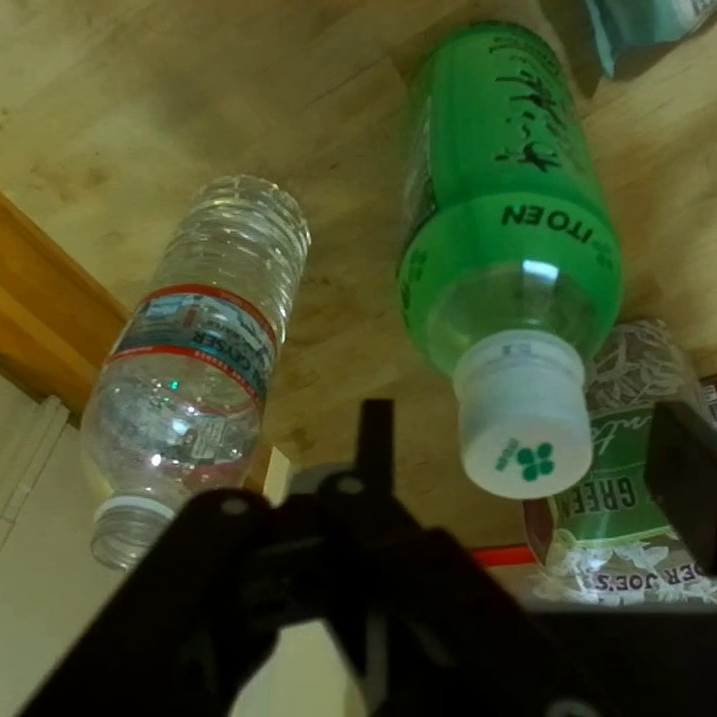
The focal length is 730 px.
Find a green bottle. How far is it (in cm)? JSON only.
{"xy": [515, 229], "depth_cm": 18.6}
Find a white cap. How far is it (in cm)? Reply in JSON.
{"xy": [526, 429], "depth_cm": 15.8}
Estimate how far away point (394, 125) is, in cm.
33.4
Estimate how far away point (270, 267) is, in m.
0.312
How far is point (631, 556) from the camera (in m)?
0.289
